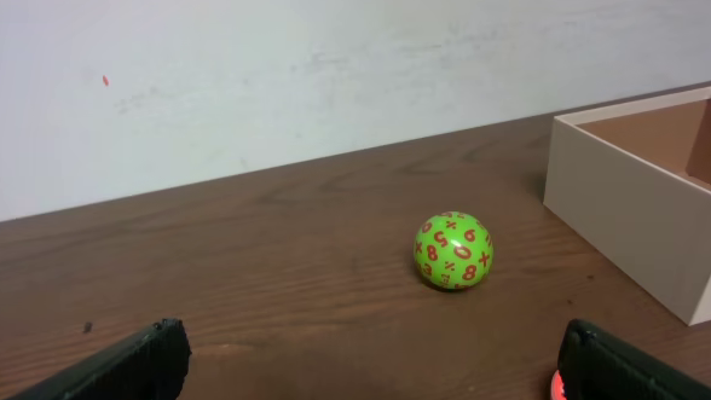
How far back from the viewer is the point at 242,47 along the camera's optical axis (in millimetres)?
526

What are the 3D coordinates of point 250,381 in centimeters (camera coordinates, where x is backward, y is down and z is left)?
(-29.0, 13.4, 7.7)

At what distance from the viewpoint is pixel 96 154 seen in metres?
0.56

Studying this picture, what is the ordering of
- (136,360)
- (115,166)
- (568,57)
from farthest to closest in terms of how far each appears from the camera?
(568,57)
(115,166)
(136,360)

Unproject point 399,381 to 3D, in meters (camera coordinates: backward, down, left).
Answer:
(-0.274, 0.127, -0.031)

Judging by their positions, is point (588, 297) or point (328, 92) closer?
point (588, 297)

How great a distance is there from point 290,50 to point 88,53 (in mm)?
251

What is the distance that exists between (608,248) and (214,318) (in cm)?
35.8

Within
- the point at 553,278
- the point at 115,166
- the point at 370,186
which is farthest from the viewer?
the point at 115,166

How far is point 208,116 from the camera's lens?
0.56 m

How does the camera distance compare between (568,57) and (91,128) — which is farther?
(568,57)

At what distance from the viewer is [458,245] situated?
0.31m

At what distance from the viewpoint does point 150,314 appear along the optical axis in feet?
1.21

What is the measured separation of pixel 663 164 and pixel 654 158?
1.6 centimetres

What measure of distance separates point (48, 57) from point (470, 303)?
22.47 inches

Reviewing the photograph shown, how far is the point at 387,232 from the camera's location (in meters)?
0.43

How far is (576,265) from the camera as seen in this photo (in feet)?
1.13

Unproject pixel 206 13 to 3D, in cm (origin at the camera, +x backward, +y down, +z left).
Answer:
(-50.0, -23.6, 18.9)

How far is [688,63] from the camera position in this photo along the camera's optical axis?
0.65m

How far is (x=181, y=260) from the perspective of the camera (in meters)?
0.44

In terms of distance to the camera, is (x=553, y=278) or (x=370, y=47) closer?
(x=553, y=278)

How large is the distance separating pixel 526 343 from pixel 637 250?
0.12 metres

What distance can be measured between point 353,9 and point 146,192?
1.331 feet
